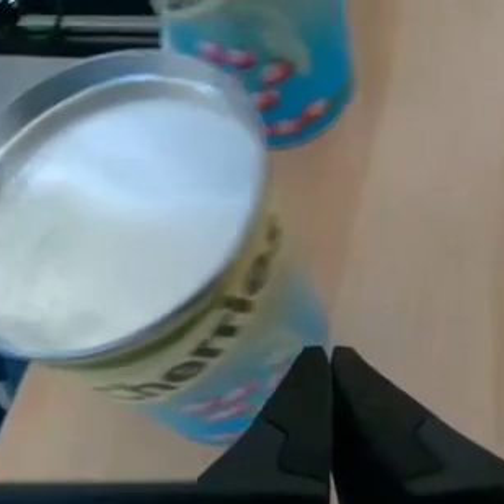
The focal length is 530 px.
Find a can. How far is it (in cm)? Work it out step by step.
Position in the image: (198, 361)
Opposite edges: (84, 379), (220, 72)
Size in the image = sqrt((220 - 84)^2 + (379 - 72)^2) = 336 px
True size: about 7.0 cm
Depth = focal length * true size / size in the image = 530 * 7.0 / 336 = 11.0 cm
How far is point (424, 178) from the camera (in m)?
0.194
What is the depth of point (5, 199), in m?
0.113
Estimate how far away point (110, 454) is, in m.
0.178
